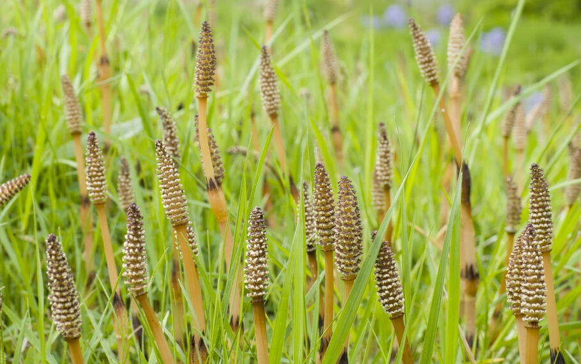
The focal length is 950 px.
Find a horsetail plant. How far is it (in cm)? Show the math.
Position in the image: (465, 207)
Edge pixels: (411, 18), (472, 343)
Size in the image = √((472 − 411)² + (343 − 18)²) = 331 px
Physical size ≈ 14.8 cm
Depth = focal length × physical size / size in the image = 950 × 14.8 / 331 = 42.5 cm
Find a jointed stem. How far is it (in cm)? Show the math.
Position in the image: (156, 329)
Edge pixels: (141, 295), (170, 363)
Size in the image = √((170 − 141)² + (363 − 295)²) = 74 px
Physical size ≈ 2.7 cm
Depth = focal length × physical size / size in the image = 950 × 2.7 / 74 = 34.7 cm
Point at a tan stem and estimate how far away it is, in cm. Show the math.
Position in the image: (83, 202)
Edge pixels: (77, 133), (90, 274)
Size in the image = √((90 − 77)² + (274 − 133)²) = 142 px
Physical size ≈ 6.9 cm
Depth = focal length × physical size / size in the image = 950 × 6.9 / 142 = 46.2 cm
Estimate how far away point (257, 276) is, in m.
0.323
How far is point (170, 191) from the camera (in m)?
0.338
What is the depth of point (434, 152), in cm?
58.7
